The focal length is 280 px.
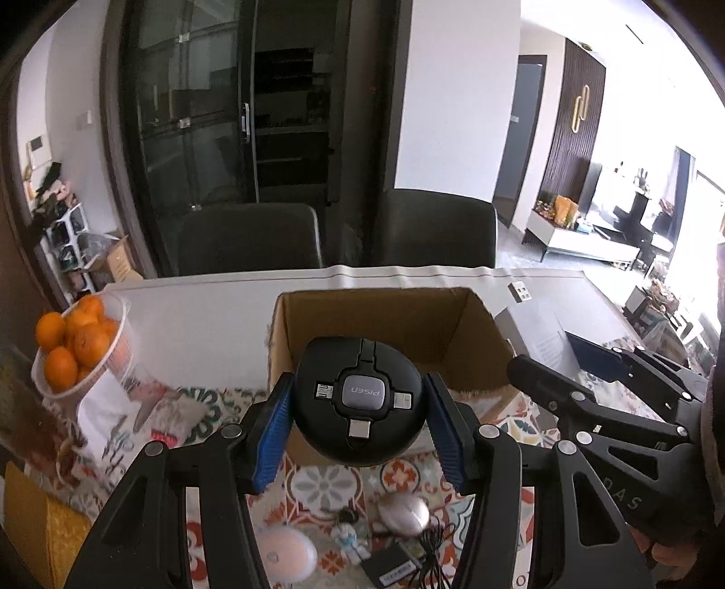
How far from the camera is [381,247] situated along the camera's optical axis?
0.796 metres

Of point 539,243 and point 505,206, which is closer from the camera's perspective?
point 539,243

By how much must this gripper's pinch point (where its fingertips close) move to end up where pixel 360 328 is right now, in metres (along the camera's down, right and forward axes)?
(-0.010, 0.002, 0.216)

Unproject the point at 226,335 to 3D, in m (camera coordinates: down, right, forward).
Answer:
(0.048, -0.232, 0.448)

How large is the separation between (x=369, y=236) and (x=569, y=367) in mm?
1689

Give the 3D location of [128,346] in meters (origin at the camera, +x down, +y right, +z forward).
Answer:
(0.069, -0.414, 0.368)

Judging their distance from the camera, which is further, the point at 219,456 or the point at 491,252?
the point at 491,252

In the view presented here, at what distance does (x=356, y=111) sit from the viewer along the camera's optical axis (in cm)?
121.7

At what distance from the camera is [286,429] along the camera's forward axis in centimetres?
9.4

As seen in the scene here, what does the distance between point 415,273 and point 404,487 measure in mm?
451

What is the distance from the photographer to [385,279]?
596 millimetres

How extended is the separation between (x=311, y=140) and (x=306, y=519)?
3262 mm

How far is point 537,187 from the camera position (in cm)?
219.8

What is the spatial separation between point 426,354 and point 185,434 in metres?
0.363

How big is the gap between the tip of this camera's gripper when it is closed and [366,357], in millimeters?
26

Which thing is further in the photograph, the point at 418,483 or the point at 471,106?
the point at 471,106

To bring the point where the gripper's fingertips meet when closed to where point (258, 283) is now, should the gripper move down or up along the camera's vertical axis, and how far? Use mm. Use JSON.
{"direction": "up", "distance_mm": 87}

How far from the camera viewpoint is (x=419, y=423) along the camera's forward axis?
100mm

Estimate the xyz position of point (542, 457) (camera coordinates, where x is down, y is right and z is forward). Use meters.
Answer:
(0.046, 0.056, 0.063)

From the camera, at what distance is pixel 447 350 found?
15.79 inches

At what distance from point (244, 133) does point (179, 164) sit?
419 mm

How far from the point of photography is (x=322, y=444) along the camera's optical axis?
0.301 ft

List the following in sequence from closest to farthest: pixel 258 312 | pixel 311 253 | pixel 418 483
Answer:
pixel 418 483 < pixel 258 312 < pixel 311 253

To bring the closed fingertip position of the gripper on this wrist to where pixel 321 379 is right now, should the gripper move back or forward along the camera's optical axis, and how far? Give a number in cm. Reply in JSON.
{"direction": "back", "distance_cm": 2.8}

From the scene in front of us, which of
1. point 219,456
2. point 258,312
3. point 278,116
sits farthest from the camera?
point 278,116

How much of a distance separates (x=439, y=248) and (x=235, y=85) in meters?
1.226

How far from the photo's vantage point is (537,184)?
7.175 feet
